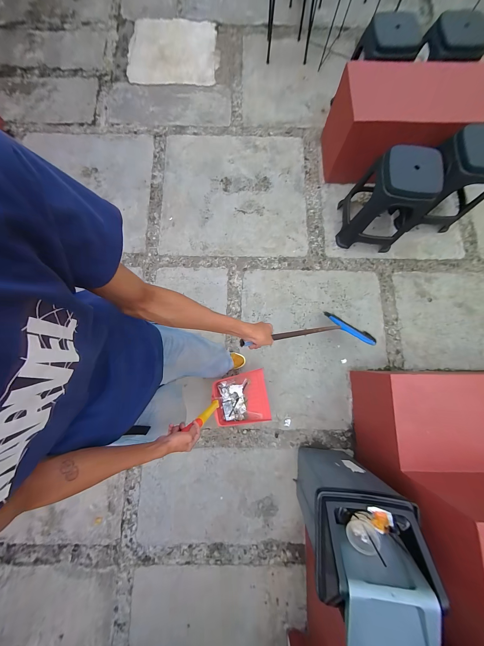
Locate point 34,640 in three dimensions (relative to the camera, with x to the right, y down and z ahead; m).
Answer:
(-1.005, 1.535, 1.023)

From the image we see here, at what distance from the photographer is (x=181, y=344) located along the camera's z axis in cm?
63.6

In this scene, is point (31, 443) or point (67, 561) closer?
point (31, 443)

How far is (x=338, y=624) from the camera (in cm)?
96.2

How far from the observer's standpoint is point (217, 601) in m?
1.093

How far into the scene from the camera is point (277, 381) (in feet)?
4.219

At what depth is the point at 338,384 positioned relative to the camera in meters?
1.277

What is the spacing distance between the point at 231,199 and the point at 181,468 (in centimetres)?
173.2

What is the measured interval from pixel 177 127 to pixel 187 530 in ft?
8.848

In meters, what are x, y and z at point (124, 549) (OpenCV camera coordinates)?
(-0.613, 1.179, 1.103)

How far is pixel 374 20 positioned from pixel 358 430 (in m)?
2.184

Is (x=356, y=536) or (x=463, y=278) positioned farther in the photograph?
(x=463, y=278)

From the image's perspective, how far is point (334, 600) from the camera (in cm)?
63.3

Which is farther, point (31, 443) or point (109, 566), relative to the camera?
point (109, 566)

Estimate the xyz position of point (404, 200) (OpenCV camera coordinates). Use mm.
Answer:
(801, -604, 1045)

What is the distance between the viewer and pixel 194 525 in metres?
1.139

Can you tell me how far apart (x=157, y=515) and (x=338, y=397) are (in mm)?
1191

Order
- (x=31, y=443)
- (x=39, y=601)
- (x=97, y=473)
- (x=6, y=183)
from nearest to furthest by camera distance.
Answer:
(x=6, y=183) → (x=31, y=443) → (x=97, y=473) → (x=39, y=601)

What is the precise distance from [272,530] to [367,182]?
2.139 m

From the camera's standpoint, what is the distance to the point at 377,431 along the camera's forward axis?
114.9 cm

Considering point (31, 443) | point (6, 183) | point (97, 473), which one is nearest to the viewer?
point (6, 183)

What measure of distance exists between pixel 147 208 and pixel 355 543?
80.16 inches

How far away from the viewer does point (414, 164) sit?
38.74 inches
